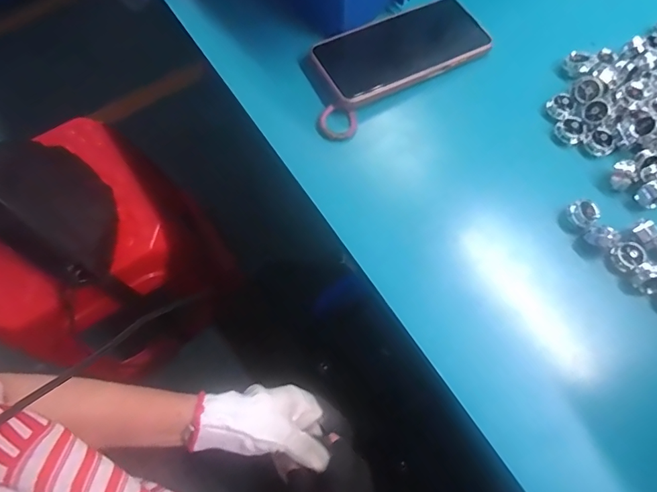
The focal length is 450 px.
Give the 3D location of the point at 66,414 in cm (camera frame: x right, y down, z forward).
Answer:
(-22.5, 14.5, 39.2)

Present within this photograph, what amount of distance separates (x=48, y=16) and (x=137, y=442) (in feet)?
5.594

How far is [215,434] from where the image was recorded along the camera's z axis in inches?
16.73

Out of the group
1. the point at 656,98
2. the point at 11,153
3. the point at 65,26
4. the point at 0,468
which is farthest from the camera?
the point at 65,26

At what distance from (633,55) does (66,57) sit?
1.868m

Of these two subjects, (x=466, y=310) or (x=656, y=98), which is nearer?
(x=656, y=98)

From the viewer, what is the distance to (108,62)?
1.772m

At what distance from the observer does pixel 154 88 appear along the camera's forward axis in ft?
4.425

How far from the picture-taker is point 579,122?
39.7 centimetres

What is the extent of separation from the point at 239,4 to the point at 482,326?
665 millimetres

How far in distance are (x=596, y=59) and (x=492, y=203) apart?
1.311ft

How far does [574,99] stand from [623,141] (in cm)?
5.7

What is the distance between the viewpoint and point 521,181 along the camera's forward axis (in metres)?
0.759

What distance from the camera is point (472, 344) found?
843 millimetres

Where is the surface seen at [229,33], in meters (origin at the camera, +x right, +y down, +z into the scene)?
(-0.135, -0.291, 0.617)

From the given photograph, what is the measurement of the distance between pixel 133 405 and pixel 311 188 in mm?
516

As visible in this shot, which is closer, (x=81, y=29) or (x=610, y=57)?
(x=610, y=57)

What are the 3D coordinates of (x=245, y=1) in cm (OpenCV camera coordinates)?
(-10.1, -30.0, 55.1)

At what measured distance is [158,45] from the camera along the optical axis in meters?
1.796

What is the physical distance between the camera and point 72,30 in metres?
1.628

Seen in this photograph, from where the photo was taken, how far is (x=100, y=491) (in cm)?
29.5

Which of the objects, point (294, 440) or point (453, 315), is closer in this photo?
point (294, 440)

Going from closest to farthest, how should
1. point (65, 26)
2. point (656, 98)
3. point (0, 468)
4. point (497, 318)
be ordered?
point (0, 468) → point (656, 98) → point (497, 318) → point (65, 26)
